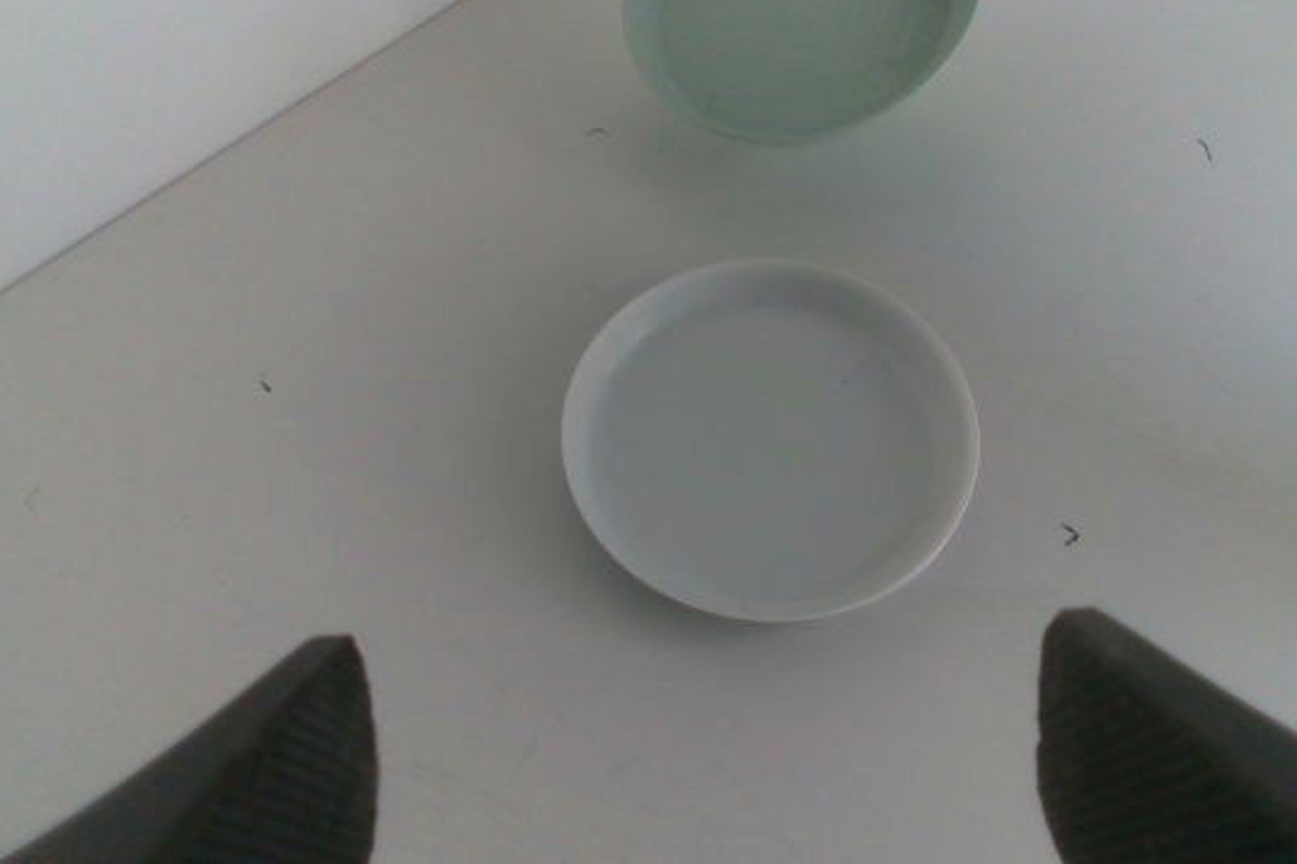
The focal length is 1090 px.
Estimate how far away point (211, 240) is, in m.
0.608
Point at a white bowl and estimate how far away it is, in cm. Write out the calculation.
Location: (770, 436)
Endpoints: (562, 440), (976, 440)
Span in the image = 976 - 562 = 414 px
Real span ≈ 18.8 cm
Depth = focal length × real span / span in the image = 1090 × 18.8 / 414 = 49.5 cm
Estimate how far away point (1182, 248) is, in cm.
57.2
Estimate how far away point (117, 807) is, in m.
0.084
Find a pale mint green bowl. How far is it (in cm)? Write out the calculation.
Location: (777, 66)
Endpoints: (640, 68), (935, 68)
Span in the image = 935 - 640 = 295 px
Real span ≈ 15.5 cm
Depth = focal length × real span / span in the image = 1090 × 15.5 / 295 = 57.3 cm
